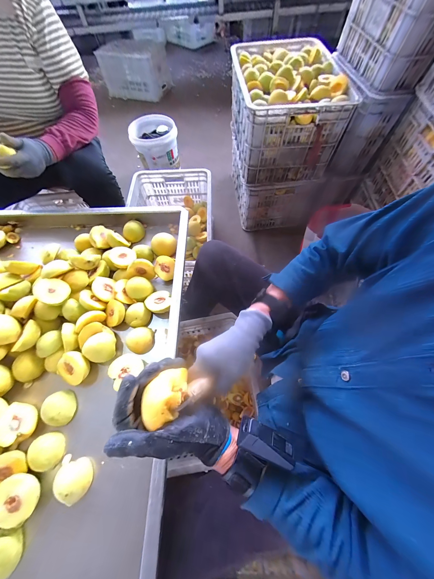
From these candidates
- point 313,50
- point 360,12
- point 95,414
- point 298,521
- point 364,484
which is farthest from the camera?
point 313,50

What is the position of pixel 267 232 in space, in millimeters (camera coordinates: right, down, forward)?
(277, -309, 1112)

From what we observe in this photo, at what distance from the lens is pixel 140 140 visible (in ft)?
3.673

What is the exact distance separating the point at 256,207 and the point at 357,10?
0.655m

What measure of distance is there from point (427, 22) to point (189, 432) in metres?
1.038

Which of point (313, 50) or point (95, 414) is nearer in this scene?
point (95, 414)

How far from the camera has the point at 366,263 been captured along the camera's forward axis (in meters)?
0.287

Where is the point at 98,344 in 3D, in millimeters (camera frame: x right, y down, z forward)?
(-249, 116, 428)

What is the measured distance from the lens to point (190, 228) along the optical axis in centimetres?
94.5

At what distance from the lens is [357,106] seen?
0.652 meters

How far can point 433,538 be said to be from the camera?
5.56 inches

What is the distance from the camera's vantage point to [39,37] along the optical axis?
559mm

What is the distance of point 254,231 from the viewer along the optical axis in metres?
1.134

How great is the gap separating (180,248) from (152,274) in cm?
10.2

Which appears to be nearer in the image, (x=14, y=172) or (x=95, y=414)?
(x=95, y=414)

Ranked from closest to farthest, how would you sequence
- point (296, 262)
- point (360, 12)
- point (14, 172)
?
point (296, 262), point (14, 172), point (360, 12)

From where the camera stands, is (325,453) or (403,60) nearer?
(325,453)

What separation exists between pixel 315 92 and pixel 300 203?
1.271 ft

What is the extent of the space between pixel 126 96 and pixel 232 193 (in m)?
1.714

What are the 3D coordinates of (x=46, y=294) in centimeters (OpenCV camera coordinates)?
(-36.6, 1.0, 43.8)

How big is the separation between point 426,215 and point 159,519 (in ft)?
1.739

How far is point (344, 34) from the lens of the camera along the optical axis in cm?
71.7

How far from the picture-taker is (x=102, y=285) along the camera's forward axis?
0.489 metres
